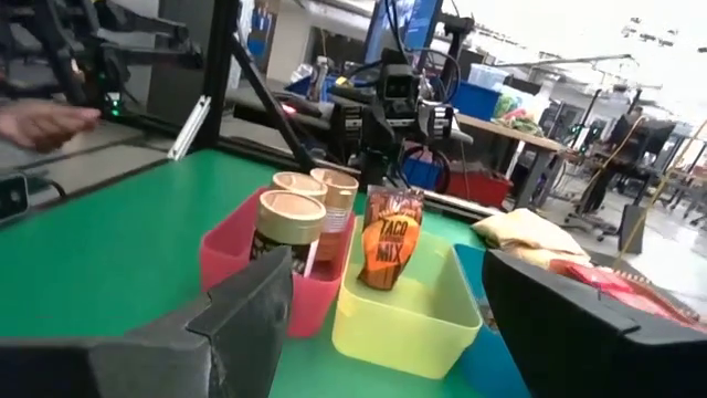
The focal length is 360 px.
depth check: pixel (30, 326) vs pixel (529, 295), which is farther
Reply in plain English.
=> Pixel (30, 326), I'd say.
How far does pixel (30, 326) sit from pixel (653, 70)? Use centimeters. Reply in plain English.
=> It's about 483.1 centimeters.
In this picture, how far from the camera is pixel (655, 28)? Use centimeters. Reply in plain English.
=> Roughly 347.1 centimeters.
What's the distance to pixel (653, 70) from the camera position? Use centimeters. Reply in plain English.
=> Close to 358.3 centimeters.
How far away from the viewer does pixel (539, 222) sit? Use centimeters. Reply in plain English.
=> It's roughly 66.4 centimeters from the lens.
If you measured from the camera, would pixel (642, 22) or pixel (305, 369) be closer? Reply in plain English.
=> Pixel (305, 369) is closest.
